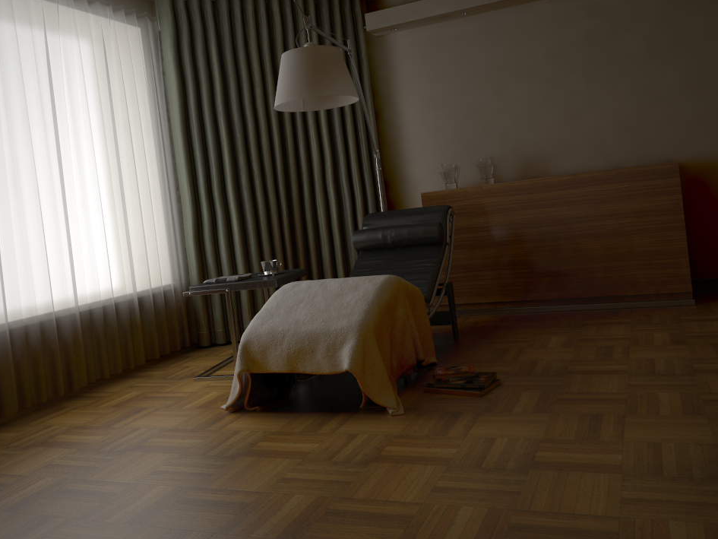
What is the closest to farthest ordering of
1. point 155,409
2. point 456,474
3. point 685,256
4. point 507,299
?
point 456,474, point 155,409, point 685,256, point 507,299

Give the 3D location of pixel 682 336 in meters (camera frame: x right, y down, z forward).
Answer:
(1.65, 0.34, 3.47)

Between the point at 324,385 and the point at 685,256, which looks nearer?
the point at 324,385

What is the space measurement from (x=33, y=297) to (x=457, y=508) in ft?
8.41

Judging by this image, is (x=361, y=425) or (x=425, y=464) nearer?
(x=425, y=464)

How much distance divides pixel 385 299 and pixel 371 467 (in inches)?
36.0

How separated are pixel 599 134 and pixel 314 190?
2073 millimetres

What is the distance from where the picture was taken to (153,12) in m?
4.61

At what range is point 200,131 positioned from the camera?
4.58m

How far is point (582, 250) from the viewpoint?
440 centimetres

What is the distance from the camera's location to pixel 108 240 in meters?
4.03

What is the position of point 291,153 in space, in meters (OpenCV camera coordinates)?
(-0.49, -0.84, 4.86)

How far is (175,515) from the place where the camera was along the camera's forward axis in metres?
2.07

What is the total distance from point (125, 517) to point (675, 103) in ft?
13.6

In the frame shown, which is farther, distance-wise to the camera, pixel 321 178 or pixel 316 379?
pixel 321 178

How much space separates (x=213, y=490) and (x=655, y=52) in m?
3.99

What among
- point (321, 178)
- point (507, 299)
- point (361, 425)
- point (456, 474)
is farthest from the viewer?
point (321, 178)

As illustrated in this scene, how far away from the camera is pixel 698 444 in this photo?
2125 millimetres

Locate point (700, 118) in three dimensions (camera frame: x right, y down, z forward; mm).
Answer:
(2276, -1005, 4408)

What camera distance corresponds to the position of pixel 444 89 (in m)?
5.04

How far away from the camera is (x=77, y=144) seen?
12.5 ft

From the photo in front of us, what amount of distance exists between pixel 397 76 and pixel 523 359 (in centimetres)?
270

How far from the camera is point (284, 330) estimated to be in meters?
2.94
